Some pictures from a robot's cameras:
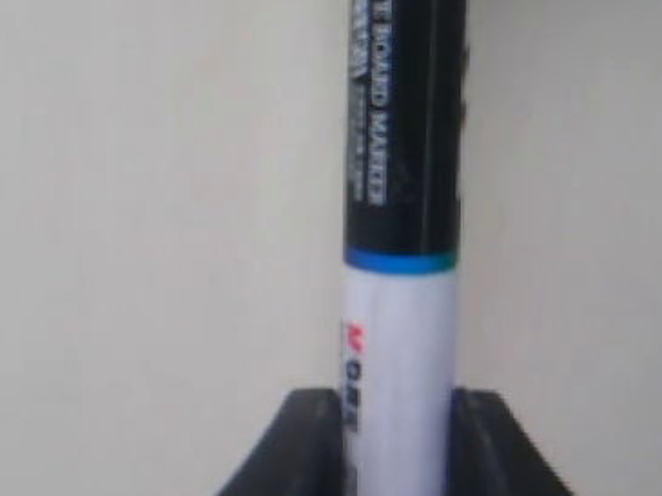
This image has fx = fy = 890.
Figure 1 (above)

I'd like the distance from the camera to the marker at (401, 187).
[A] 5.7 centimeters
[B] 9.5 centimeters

[B] 9.5 centimeters

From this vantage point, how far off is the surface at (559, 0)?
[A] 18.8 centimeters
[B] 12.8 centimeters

[B] 12.8 centimeters

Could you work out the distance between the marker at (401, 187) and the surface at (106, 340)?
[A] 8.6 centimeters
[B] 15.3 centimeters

[A] 8.6 centimeters

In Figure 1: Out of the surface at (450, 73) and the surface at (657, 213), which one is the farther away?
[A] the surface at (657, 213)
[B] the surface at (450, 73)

[A] the surface at (657, 213)

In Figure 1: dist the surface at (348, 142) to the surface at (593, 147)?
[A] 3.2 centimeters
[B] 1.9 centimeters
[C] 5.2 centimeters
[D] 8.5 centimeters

[C] 5.2 centimeters

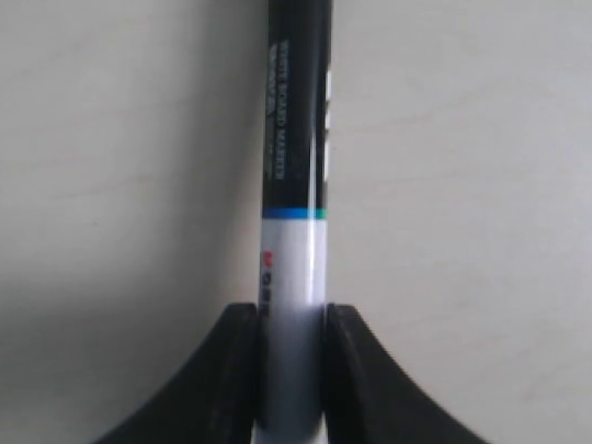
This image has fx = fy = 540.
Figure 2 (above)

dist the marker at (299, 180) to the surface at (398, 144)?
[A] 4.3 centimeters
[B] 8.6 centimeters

[A] 4.3 centimeters

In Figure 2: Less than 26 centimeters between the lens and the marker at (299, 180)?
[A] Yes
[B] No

[A] Yes

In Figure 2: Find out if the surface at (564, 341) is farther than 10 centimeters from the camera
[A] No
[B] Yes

[B] Yes

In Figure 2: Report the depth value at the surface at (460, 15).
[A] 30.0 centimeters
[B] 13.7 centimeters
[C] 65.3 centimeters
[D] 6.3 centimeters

[B] 13.7 centimeters

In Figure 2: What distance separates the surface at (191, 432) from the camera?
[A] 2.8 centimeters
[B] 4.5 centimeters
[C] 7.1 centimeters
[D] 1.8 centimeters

[C] 7.1 centimeters

